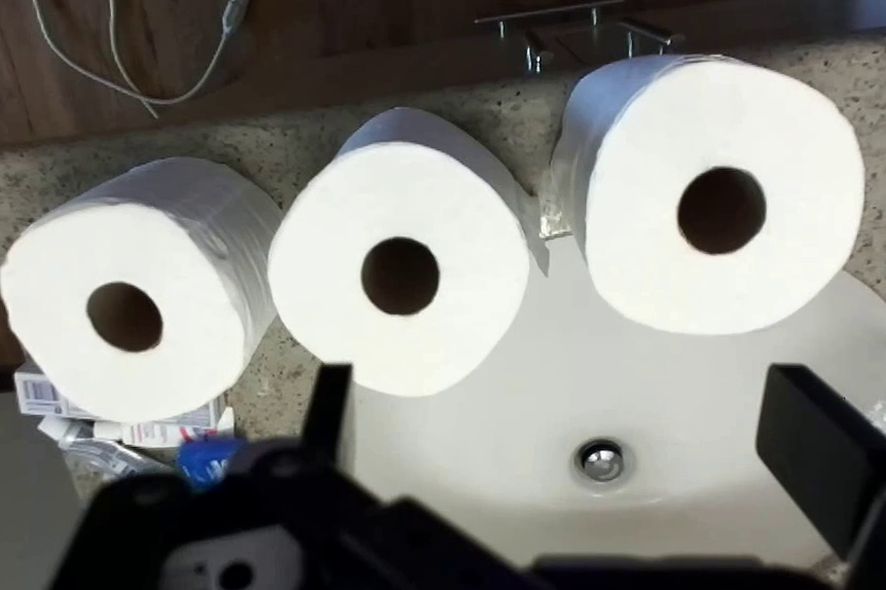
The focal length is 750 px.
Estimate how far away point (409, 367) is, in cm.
40.5
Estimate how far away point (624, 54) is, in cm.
64.2
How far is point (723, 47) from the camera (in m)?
0.454
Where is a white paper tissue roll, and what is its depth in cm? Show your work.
Pixel: (135, 295)
Edge pixels: (38, 364), (280, 211)
Span in the image = √((280 − 38)² + (364 − 211)²) = 286 px
Physical span ≈ 16.7 cm
Depth = focal length × physical span ÷ span in the image = 750 × 16.7 ÷ 286 = 43.8 cm
